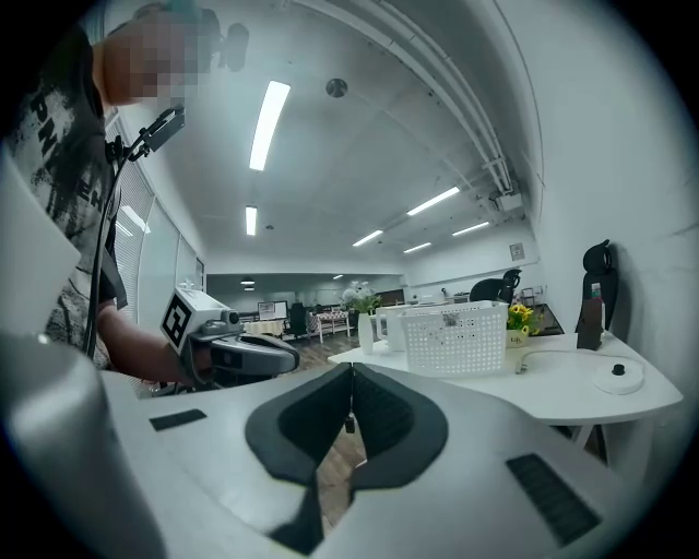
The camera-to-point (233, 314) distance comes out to 0.2 m.
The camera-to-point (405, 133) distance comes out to 2.2 m.
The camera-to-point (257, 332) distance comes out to 3.5 m.
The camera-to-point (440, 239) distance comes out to 5.7 m.
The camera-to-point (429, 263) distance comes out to 6.0 m.
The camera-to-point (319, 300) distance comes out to 5.8 m.
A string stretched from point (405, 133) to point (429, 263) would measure 4.8 m.
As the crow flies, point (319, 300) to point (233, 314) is 5.7 m.
